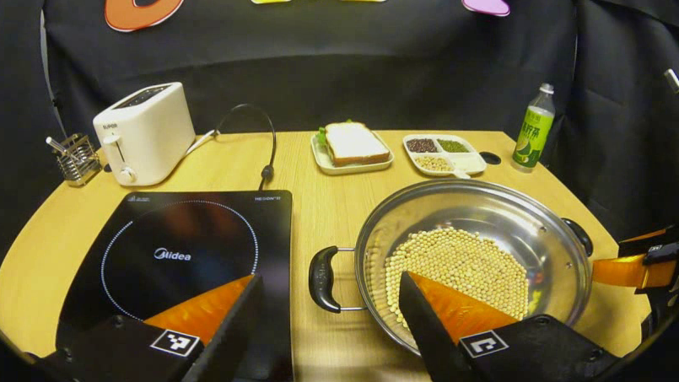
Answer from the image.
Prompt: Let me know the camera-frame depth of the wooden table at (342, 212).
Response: Somewhere near 409 mm.

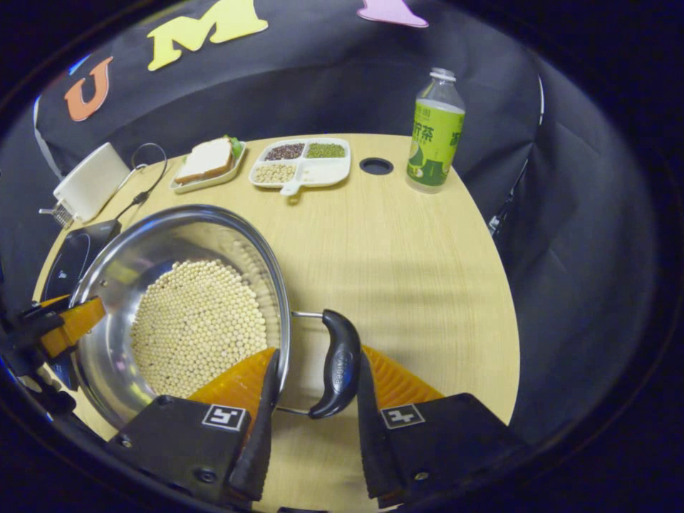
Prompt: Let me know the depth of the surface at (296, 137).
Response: Somewhere near 441 mm.

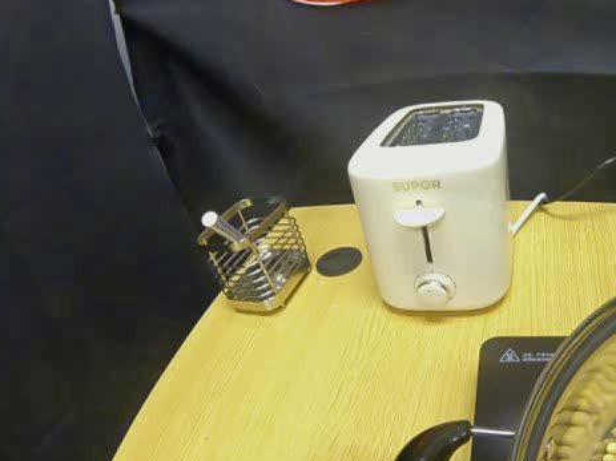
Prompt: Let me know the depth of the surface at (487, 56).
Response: Somewhere near 528 mm.

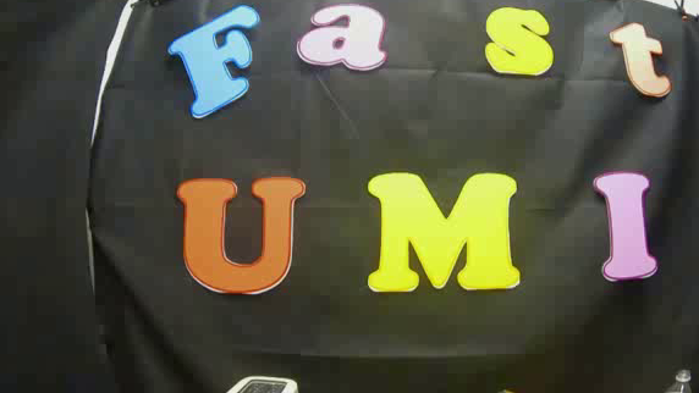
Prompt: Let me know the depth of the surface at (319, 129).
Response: Somewhere near 976 mm.

